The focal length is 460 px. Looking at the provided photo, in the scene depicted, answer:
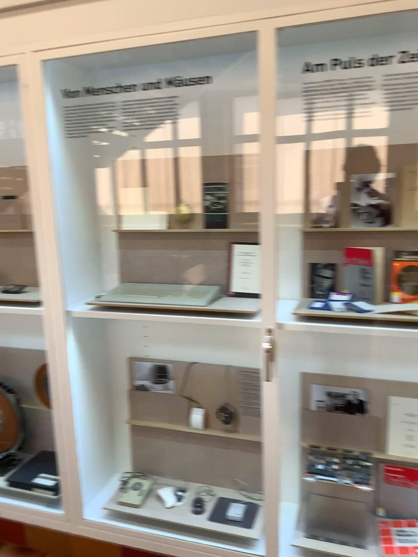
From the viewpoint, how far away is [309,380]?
202 cm

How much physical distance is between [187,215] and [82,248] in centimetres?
53

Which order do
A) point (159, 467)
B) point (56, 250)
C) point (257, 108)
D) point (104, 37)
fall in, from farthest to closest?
point (159, 467)
point (56, 250)
point (257, 108)
point (104, 37)

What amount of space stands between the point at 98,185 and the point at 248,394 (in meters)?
1.18

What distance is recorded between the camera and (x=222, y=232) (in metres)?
1.98

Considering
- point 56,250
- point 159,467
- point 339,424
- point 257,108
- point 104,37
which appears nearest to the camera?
point 104,37

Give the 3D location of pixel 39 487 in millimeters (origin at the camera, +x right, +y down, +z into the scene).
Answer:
(-803, 1023, 2197)

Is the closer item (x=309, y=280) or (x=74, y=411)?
(x=309, y=280)

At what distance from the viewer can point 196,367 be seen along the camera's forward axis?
2.16 metres

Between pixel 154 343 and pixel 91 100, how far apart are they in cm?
116

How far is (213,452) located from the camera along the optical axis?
2189mm

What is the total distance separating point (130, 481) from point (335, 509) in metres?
0.96

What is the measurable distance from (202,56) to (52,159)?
74 cm

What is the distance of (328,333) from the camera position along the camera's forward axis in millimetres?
1780

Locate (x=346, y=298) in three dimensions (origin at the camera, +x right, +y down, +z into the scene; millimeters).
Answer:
(530, 99, 1775)

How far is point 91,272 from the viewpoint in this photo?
2.21 metres

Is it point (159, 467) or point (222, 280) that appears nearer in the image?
point (222, 280)

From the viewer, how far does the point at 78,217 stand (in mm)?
2107

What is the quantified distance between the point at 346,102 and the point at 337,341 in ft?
3.18

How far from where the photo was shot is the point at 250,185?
1905mm

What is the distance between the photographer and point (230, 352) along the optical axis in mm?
2062

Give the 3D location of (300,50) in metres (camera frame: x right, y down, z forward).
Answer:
(0.35, -0.85, 1.76)

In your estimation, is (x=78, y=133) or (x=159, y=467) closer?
(x=78, y=133)
